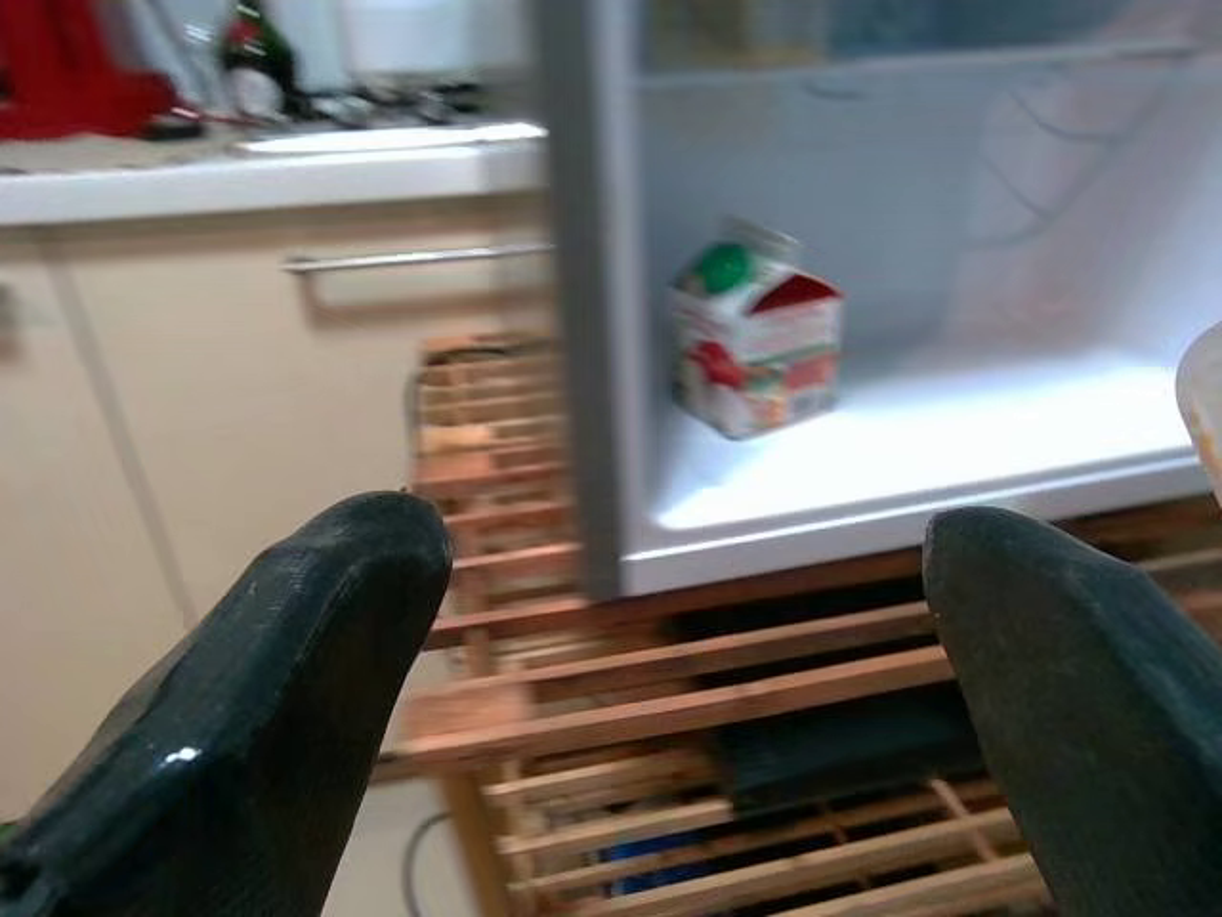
**Question:** In normalised coordinates running from -1 at the right edge to +1 at the left edge, is the dark bottle @ [256, 56]'s horizontal coordinate positive or negative?
**Answer:** Positive.

**Question:** To push the dark bottle @ [256, 56] out of the shot without it ever being centred, should the camera turn right or left?
**Answer:** Right.

